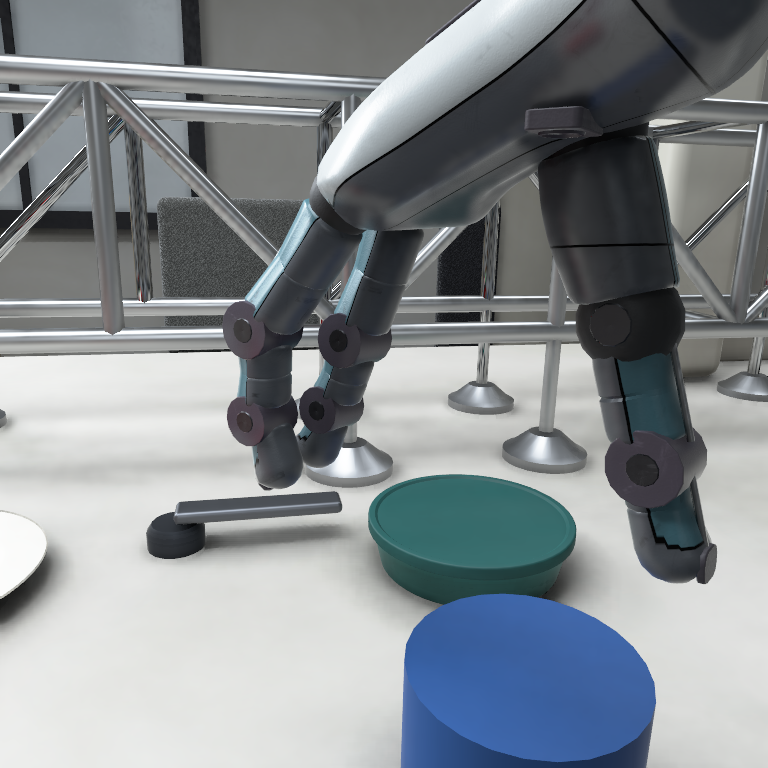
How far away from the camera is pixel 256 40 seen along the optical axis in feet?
8.113

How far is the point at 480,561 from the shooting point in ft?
1.414

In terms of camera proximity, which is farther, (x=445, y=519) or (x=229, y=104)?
(x=229, y=104)

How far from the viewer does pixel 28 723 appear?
33.7 cm

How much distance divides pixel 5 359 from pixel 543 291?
1.529 metres

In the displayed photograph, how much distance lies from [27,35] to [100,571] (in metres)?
2.482

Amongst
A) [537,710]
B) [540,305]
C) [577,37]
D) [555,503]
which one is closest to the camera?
[577,37]

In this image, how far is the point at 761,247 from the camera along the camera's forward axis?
297.5 centimetres

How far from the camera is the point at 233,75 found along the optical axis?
1.793ft

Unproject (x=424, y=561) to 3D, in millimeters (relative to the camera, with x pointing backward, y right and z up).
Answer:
(-430, 27, -117)

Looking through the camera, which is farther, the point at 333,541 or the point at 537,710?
the point at 333,541

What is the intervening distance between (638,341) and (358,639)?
29.5 centimetres

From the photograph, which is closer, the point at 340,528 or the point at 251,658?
the point at 251,658

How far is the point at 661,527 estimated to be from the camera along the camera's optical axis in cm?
19.0

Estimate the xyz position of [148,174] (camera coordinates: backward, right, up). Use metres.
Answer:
(-2.475, -0.890, 0.791)

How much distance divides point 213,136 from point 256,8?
1.605ft

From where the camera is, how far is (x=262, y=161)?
2587 mm

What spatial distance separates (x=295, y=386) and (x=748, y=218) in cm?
61.5

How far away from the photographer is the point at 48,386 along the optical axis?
37.31 inches

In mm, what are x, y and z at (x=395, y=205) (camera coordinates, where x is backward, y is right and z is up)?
(-188, 3, 51)

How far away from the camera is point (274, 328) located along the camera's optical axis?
0.779 ft

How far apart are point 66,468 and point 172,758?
1.364ft

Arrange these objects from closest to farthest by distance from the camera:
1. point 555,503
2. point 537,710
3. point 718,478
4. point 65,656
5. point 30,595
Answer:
1. point 537,710
2. point 65,656
3. point 30,595
4. point 555,503
5. point 718,478
